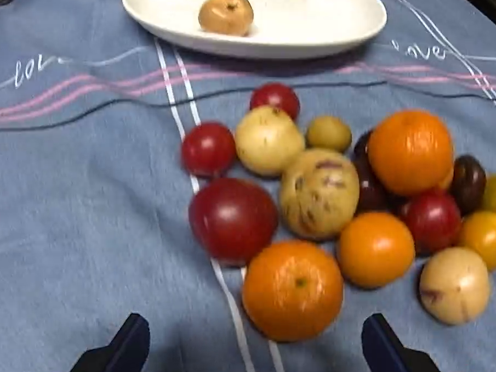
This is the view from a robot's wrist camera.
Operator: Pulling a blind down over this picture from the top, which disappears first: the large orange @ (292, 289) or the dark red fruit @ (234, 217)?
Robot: the dark red fruit
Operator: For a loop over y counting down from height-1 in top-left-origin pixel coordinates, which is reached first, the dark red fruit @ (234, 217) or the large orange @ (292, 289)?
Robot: the large orange
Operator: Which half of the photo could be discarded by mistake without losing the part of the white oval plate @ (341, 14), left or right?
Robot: left
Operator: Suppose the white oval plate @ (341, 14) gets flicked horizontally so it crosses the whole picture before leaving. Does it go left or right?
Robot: left
